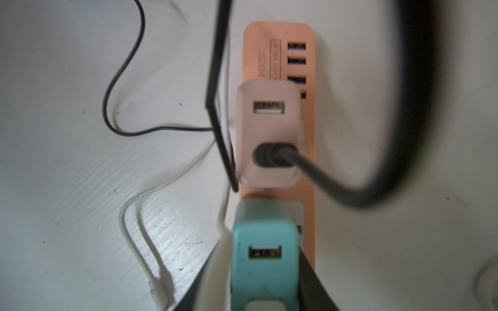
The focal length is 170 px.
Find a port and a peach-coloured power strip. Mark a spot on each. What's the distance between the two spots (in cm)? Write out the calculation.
Port: at (270, 252), depth ≈ 6.8 cm
Peach-coloured power strip: at (279, 44), depth ≈ 11.7 cm
Difference across the image ≈ 10.4 cm
Depth difference = 11.7 - 6.8 = 4.9 cm
Distance = √(difference across the image² + depth difference²) = √(10.4² + 4.9²) = 11.5 cm
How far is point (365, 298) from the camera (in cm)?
14.2
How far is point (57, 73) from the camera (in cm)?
14.2
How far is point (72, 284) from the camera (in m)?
0.133
